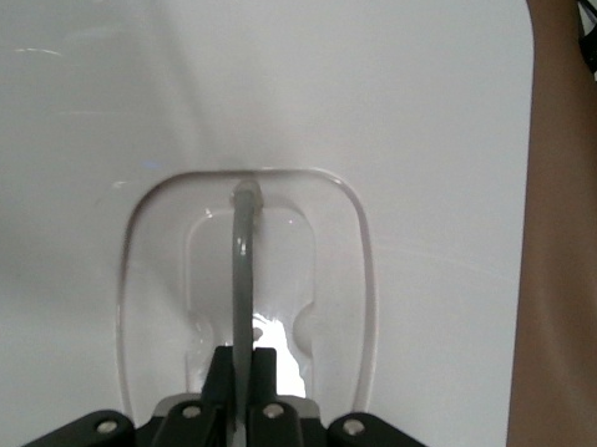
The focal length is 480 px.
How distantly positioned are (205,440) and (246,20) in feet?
0.487

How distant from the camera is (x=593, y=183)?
0.518 meters

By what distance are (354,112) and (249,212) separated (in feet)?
0.200

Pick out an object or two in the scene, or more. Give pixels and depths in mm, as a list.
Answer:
- lid [35,155]: 179 mm

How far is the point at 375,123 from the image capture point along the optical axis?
0.206m

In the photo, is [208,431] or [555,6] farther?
[555,6]

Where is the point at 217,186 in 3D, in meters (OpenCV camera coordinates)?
(-0.034, -0.015, 0.198)

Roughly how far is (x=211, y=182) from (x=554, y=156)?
43.4cm

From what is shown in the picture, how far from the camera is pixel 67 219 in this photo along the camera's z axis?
18.5 cm

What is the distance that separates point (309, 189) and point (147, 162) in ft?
0.225

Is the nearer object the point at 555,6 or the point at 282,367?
the point at 282,367

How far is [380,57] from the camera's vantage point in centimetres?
19.8

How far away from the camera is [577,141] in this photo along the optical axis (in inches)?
20.02

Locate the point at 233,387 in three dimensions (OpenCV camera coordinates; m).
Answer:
(-0.019, 0.048, 0.142)

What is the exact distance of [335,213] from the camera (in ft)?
0.700

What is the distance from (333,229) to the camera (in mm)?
214

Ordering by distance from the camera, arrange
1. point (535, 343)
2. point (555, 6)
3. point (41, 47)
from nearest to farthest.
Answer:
point (41, 47)
point (555, 6)
point (535, 343)

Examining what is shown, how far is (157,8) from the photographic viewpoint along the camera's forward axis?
178mm
